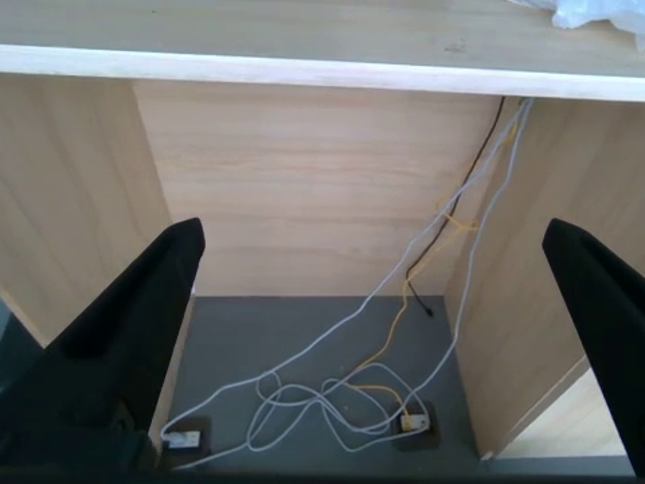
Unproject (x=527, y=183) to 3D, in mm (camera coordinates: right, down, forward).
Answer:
(402, -114, 845)

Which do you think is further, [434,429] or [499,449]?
[434,429]

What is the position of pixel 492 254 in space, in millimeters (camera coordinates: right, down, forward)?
(388, 31, 985)

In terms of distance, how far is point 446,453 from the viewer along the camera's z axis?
1.054 m

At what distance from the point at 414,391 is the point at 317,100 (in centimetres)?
76.5

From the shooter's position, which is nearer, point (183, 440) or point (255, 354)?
point (183, 440)

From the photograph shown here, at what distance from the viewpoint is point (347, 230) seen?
3.693 feet

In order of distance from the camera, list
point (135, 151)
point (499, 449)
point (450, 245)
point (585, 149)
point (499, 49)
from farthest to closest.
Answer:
point (450, 245)
point (499, 449)
point (135, 151)
point (585, 149)
point (499, 49)

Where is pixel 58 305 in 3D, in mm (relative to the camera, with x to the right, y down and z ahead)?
(-374, 91, 641)

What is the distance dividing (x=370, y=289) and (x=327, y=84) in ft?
3.348

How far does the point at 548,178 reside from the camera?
2.544 ft

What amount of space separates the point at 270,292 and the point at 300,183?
1.362ft

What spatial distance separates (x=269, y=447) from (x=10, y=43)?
3.205 ft

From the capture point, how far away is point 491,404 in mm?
991

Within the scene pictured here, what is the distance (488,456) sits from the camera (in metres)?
1.008

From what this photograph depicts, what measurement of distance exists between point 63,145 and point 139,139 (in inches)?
10.33

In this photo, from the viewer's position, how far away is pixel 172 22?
0.333 metres

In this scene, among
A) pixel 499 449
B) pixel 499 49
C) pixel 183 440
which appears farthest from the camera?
pixel 183 440

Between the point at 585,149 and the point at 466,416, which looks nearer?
the point at 585,149

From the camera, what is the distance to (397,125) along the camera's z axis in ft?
2.972

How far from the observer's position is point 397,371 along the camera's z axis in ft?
3.835

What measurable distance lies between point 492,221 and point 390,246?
28.3 centimetres

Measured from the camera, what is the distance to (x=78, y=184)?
26.33 inches
